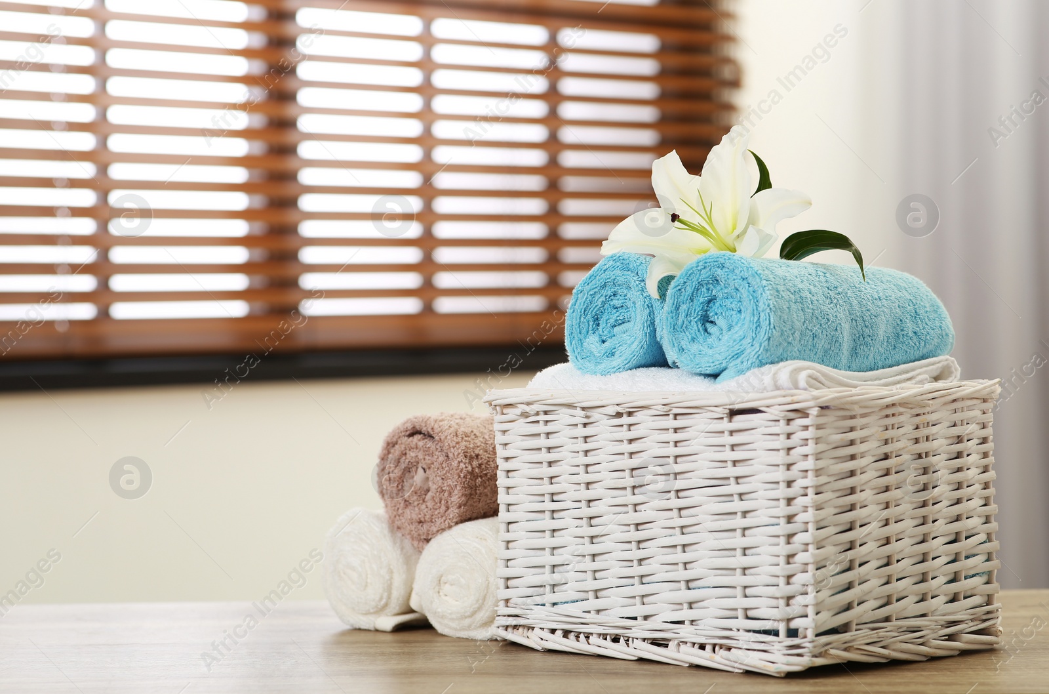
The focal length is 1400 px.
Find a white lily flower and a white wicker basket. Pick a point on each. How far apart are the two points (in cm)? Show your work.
White lily flower: at (704, 212), depth ≈ 111.1 cm
White wicker basket: at (747, 524), depth ≈ 100.9 cm
Gap across the image ≈ 23.5 cm
Depth gap = 111.1 − 100.9 = 10.2 cm
Total distance = √(gap across the image² + depth gap²) = √(23.5² + 10.2²) = 25.6 cm
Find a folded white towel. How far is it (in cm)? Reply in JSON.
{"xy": [748, 379], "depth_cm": 101.8}
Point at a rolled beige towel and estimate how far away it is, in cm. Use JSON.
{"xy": [438, 473], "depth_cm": 118.0}
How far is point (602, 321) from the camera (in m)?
1.128
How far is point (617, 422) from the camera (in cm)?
107.1
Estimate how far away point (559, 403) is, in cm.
109.7
